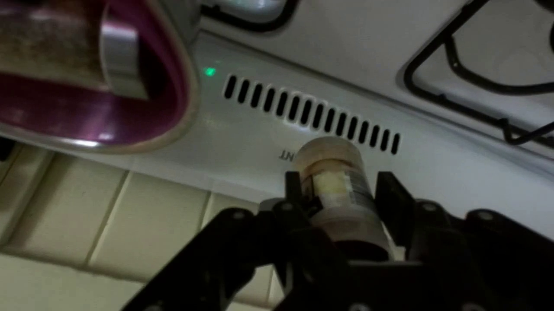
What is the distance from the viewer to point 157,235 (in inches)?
12.48

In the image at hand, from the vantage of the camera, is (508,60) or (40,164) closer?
(508,60)

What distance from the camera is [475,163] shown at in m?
0.320

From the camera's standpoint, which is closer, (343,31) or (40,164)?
(343,31)

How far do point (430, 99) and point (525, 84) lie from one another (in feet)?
0.226

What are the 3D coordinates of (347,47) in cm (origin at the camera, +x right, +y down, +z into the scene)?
(5.5, -8.9, 25.6)

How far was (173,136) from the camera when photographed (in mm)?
159

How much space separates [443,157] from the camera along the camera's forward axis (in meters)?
0.314

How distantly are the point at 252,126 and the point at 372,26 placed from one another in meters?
0.123

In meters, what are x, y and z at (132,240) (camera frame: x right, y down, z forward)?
(-0.142, 0.081, 0.307)

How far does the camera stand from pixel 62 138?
0.571ft

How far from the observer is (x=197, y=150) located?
26.2cm

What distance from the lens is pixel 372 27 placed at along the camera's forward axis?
0.236m

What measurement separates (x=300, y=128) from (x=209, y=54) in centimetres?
10.1

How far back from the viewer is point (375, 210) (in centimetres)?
15.0

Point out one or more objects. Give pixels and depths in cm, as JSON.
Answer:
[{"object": "stovetop", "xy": [370, 49], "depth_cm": 25.4}]

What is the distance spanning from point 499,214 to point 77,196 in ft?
1.100
